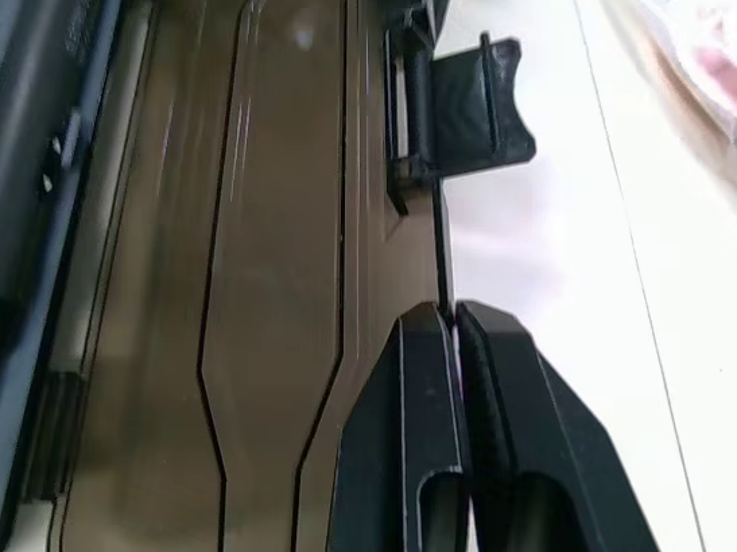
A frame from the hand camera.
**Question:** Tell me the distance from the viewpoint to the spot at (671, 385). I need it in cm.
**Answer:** 27.5

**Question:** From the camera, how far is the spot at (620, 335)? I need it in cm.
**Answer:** 27.0

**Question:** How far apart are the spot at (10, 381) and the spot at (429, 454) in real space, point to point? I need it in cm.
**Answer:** 10.9

